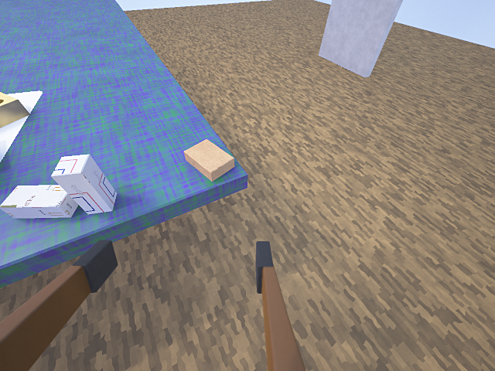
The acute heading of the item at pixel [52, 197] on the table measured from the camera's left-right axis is 2°.
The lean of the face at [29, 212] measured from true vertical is 0°.
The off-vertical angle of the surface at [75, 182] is 0°.
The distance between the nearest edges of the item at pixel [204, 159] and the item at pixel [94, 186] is 0.088 meters.
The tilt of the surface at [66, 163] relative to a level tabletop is 0°.
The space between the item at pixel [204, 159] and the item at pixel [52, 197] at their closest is 0.119 meters.
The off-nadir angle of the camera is 41°.
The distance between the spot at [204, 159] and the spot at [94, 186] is 0.113 meters.
